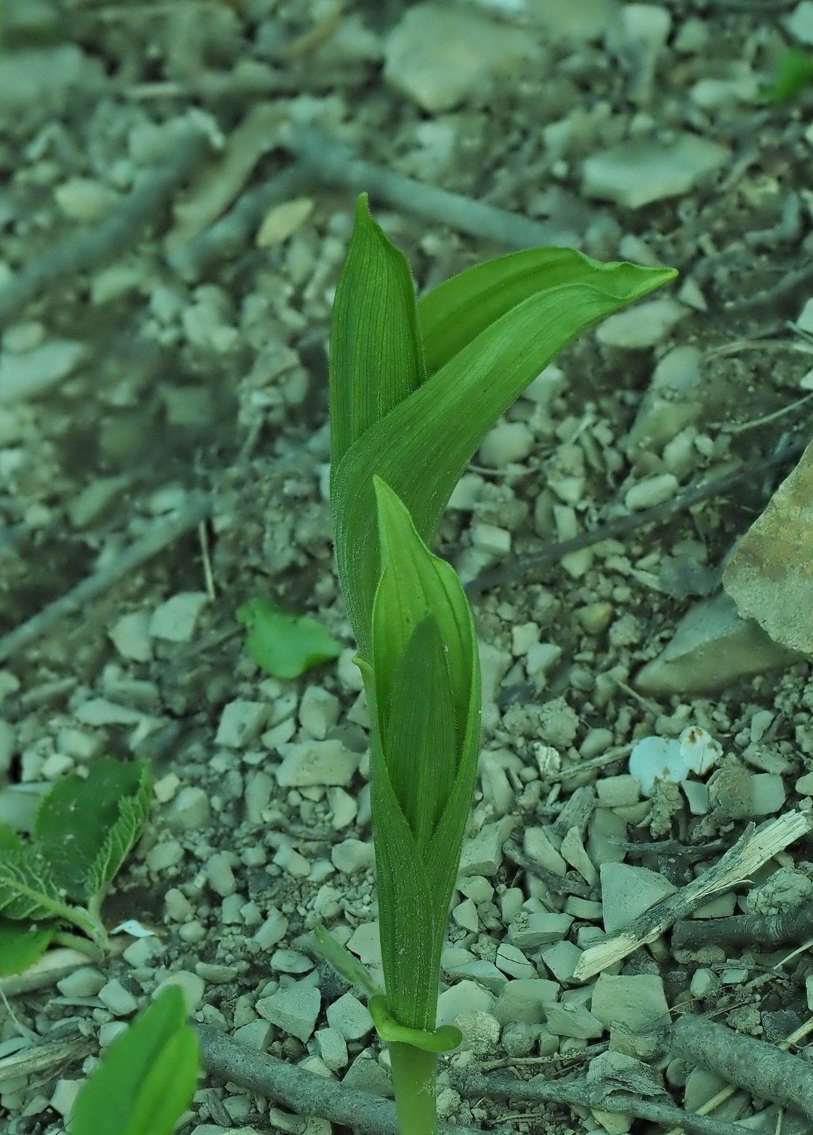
the small green leaf on ground at 93,824 camera distance - 448 millimeters
required jaw opening for the pale rock fragment at 712,652 - 20 millimeters
larger camera distance the unfurling green leaf at 420,755 or the pale rock fragment at 712,652 - The pale rock fragment
